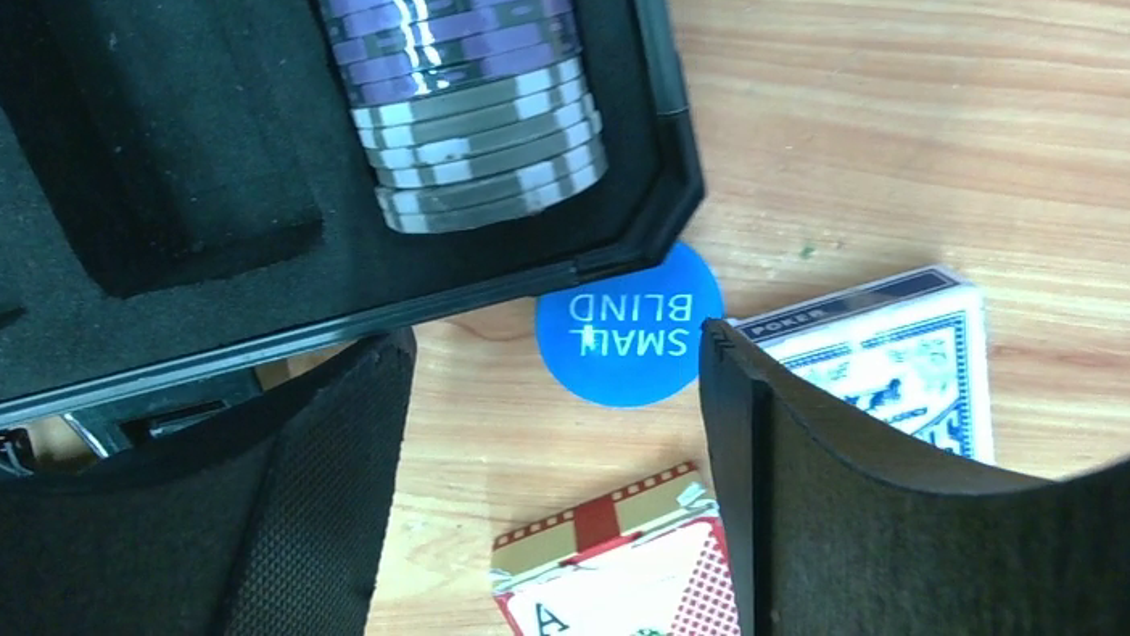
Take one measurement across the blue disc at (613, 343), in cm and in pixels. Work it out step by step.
Physical size: about 4.9 cm
Edge pixels: (549, 369), (721, 301)
Size in the image = sqrt((721 - 549)^2 + (369 - 301)^2) = 185 px
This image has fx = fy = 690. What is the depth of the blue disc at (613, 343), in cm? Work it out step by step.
Depth = focal length * physical size / size in the image = 690 * 4.9 / 185 = 18.3 cm
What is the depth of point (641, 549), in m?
0.19
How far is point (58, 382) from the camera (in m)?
0.12
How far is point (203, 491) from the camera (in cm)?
6.6
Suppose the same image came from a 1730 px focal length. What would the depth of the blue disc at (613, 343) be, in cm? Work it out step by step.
Depth = focal length * physical size / size in the image = 1730 * 4.9 / 185 = 45.8 cm
